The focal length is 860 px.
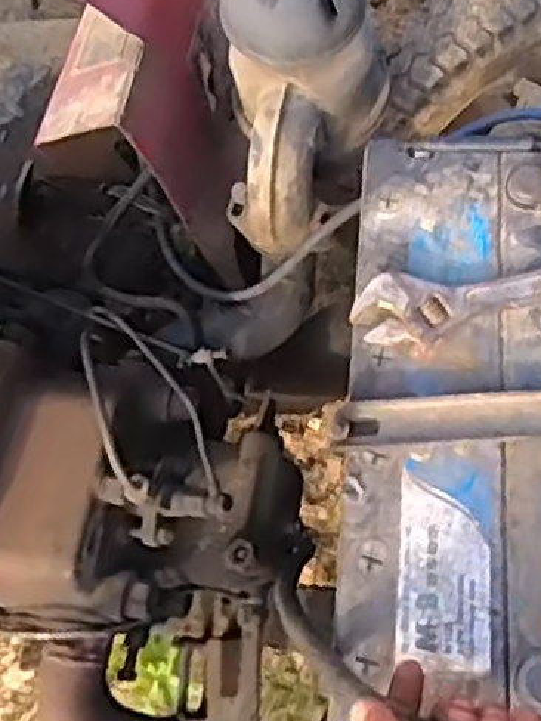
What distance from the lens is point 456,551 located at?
54.1 cm

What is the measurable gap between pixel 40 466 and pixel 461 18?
599mm

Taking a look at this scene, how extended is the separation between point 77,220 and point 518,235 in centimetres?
70.3

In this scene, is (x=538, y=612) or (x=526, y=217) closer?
(x=538, y=612)

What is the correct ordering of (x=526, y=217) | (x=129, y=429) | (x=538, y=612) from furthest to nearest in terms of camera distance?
1. (x=129, y=429)
2. (x=526, y=217)
3. (x=538, y=612)

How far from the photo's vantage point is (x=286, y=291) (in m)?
0.782

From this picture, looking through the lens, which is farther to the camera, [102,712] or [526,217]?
[102,712]

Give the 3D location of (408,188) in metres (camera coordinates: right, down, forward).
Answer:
(0.100, -0.125, 0.612)

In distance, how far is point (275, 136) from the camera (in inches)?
27.30

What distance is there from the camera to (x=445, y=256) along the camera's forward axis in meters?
0.598

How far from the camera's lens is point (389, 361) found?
579mm

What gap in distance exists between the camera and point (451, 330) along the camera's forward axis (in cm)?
57.0

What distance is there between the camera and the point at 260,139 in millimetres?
706

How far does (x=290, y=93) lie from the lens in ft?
2.299

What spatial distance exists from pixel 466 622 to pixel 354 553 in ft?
0.253

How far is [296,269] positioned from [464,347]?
0.242m

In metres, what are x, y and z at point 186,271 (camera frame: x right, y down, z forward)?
(-0.082, -0.093, 0.894)

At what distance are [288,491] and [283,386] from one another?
201 millimetres

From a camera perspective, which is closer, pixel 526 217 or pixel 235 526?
pixel 526 217

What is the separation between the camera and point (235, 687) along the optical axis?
86.0 centimetres

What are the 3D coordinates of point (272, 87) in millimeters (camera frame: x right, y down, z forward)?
(0, -229, 704)

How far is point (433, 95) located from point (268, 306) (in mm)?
322

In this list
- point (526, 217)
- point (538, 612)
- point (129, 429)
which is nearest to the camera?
point (538, 612)
